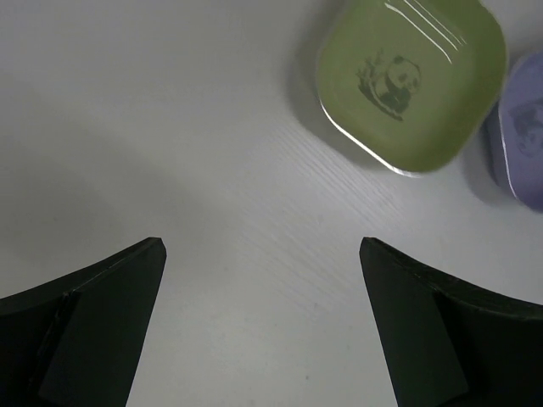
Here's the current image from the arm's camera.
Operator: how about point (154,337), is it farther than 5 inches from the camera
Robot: Yep
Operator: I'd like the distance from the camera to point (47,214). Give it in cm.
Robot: Roughly 25.1 centimeters from the viewpoint.
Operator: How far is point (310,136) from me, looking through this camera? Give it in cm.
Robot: That's 27.7 centimeters.
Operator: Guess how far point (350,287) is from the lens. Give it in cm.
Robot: Looks like 30.5 centimeters.
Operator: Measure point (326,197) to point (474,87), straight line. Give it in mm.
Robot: That's roughly 155 millimeters.
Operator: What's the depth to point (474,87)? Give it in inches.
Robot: 10.9 inches, roughly.
